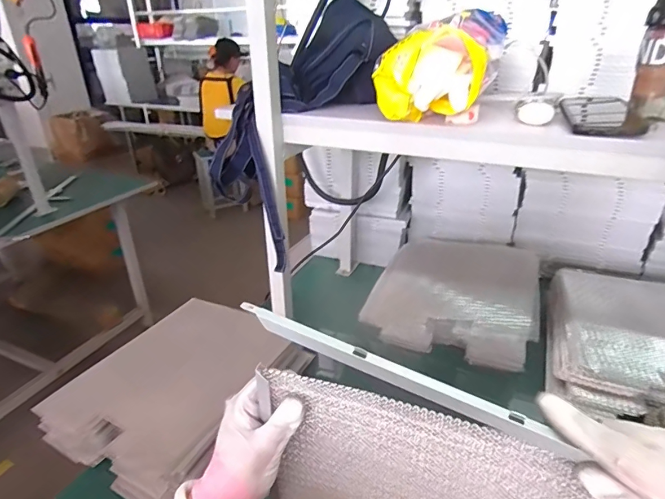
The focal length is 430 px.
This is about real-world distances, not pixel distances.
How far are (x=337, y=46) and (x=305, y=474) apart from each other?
606 millimetres

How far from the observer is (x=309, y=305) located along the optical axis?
1157mm

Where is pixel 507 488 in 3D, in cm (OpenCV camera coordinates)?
(12.6, 17.2, 30.8)

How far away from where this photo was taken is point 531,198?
3.314 ft

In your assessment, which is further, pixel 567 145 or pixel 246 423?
pixel 567 145

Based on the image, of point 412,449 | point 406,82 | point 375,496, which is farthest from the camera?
point 406,82

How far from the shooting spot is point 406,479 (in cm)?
34.6

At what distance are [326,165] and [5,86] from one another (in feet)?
3.262

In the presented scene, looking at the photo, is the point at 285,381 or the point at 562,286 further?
the point at 562,286

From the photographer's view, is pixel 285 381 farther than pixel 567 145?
No

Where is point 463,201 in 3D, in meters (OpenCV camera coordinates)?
(0.326, -0.120, 1.059)

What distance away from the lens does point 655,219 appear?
0.928m

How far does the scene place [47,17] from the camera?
4.746ft

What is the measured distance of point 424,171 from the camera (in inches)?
41.97

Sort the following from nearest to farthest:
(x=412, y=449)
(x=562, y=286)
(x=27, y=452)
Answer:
(x=412, y=449) < (x=562, y=286) < (x=27, y=452)

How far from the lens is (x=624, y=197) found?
0.935 metres

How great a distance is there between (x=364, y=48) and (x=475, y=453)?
0.566 metres

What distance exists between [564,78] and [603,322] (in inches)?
19.52

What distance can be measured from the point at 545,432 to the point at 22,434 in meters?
1.848

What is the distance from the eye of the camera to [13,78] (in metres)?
1.296

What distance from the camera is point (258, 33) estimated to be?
622 mm

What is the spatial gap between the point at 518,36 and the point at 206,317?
856mm

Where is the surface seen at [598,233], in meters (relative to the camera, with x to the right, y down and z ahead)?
(0.620, -0.036, 0.994)
